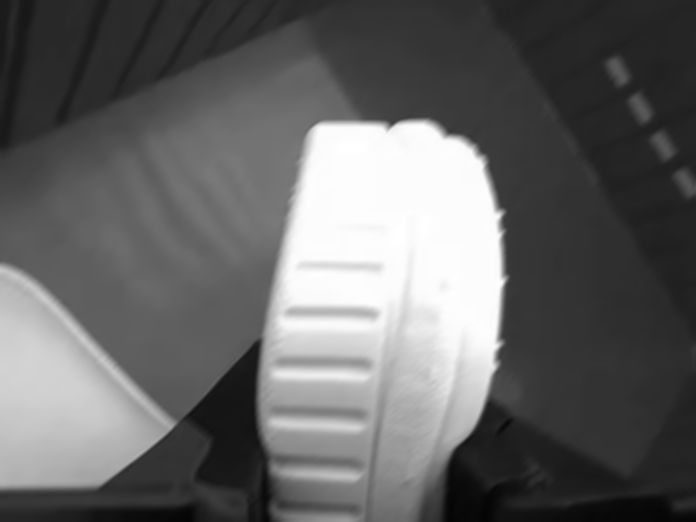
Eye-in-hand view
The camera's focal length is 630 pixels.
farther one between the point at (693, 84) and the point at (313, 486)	point at (693, 84)
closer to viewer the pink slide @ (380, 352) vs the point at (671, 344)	pink slide @ (380, 352)
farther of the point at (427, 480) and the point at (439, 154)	point at (439, 154)
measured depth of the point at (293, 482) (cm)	6.0
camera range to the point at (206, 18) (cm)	30.0
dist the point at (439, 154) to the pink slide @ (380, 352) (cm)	3.2
